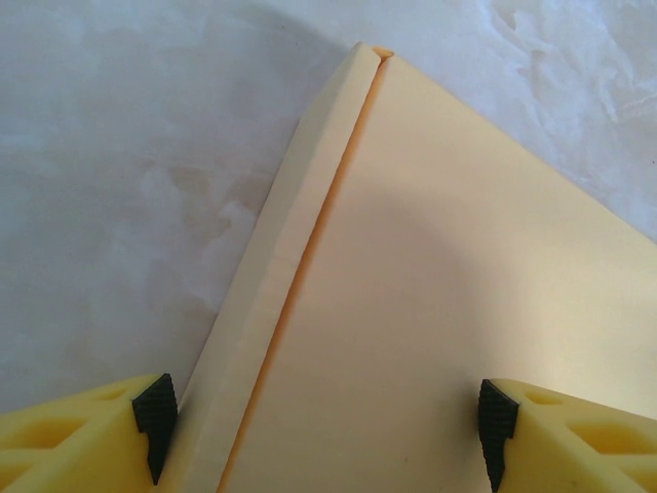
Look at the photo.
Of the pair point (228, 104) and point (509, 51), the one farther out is point (509, 51).
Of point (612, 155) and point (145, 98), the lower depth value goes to point (145, 98).
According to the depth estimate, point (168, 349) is 103 mm from the camera.
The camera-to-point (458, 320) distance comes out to 97 mm.
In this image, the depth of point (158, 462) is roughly 86 mm.
